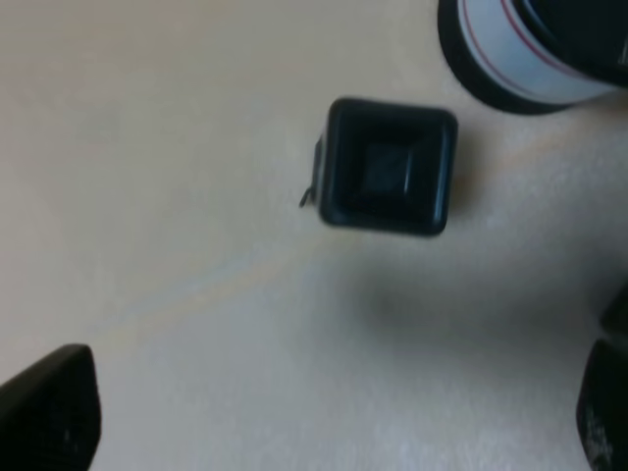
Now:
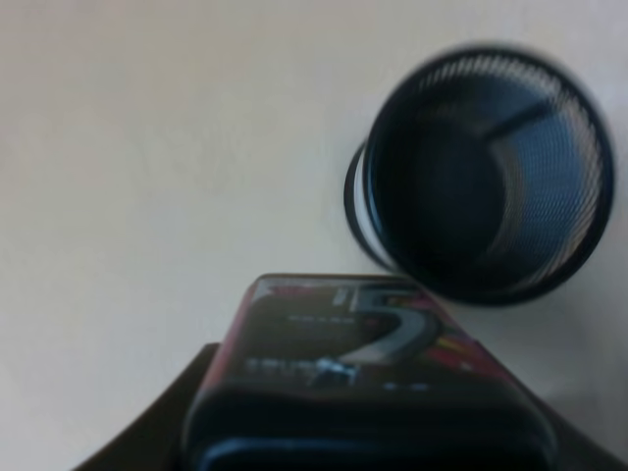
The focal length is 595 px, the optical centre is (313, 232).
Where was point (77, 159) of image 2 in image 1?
out of view
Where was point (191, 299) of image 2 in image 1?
[261, 136]
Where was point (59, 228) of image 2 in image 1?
[113, 49]
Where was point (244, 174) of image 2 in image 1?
out of view
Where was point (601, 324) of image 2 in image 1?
out of view
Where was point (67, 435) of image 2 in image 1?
[126, 281]
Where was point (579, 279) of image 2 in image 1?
out of view
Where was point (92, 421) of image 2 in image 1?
[154, 267]
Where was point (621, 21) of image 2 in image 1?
out of view
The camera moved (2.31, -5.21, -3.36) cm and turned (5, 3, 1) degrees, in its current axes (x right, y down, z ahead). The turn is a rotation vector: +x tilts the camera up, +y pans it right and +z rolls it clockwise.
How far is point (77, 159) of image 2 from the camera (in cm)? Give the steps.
Match in image 1: out of view, so can't triangulate
Estimated depth ≈ 29.4 cm
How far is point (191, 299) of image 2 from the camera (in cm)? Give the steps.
Match in image 1: (261, 136)
Lens distortion: small
Without the rotation = (261, 136) rotated by (-5, -3, -1) degrees = (229, 189)
Shift in y = 189 - 299 = -110 px
Pixels from centre = 189 - 232 = -43 px
Depth = (focal length * move down - pixels from centre * move ahead) / shift = (595 * (-5.21) - (-43) * (-3.36)) / (-110) = (-3099.95 - 144.48) / (-110) = -3244.43 / (-110) = 29.5 cm
